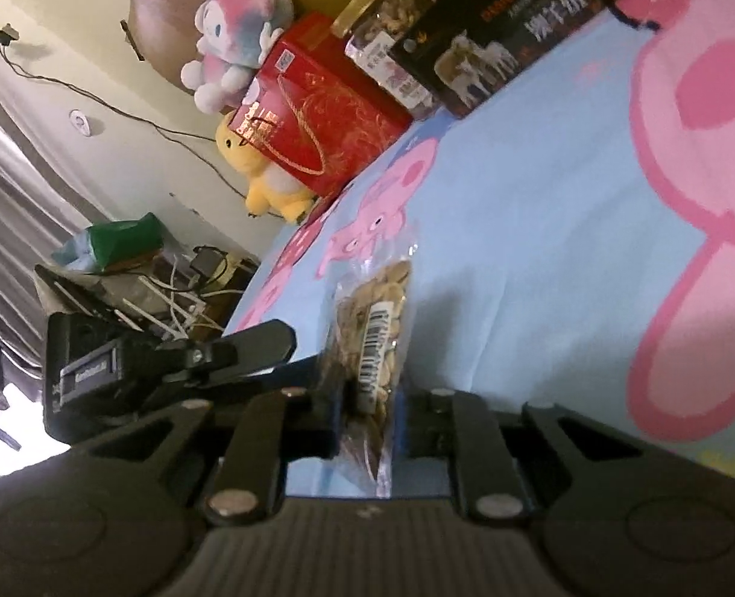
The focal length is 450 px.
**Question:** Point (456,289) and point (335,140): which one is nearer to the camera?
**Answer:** point (456,289)

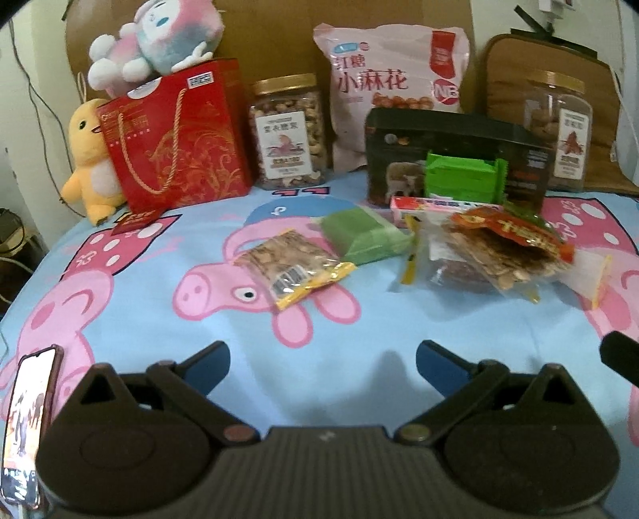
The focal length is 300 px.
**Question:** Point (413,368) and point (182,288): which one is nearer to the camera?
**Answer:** point (413,368)

